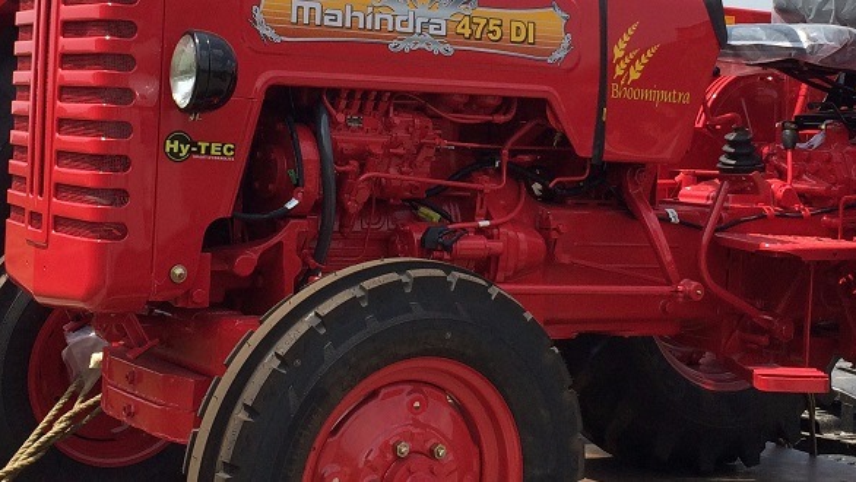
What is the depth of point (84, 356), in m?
4.301
